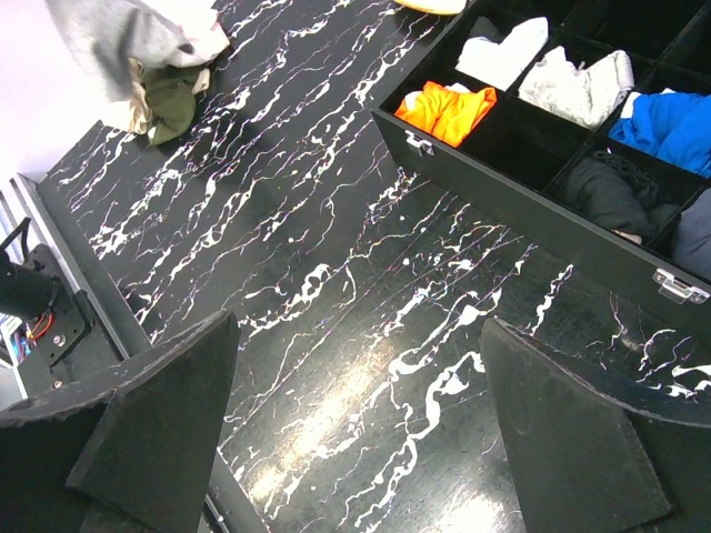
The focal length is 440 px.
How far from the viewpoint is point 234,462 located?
0.404m

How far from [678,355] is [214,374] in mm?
335

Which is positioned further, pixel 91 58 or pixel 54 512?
pixel 91 58

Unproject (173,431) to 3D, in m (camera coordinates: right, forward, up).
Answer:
(-0.043, 0.101, -0.037)

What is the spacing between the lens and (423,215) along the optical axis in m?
0.432

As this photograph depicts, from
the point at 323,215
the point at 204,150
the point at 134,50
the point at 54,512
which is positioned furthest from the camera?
the point at 204,150

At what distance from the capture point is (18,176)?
2.413ft

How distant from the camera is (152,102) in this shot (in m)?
0.603

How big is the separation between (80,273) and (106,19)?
1.044ft

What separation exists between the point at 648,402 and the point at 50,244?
0.738 metres

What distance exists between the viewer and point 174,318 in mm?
495

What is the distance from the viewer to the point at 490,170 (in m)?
0.340

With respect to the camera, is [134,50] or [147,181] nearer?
[134,50]

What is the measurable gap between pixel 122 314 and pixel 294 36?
17.48 inches

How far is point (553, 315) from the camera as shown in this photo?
355 millimetres

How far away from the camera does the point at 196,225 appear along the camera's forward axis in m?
0.539

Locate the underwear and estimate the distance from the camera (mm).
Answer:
(110, 38), 496 mm

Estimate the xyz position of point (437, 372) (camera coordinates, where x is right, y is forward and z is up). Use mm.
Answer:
(66, 371, -86)
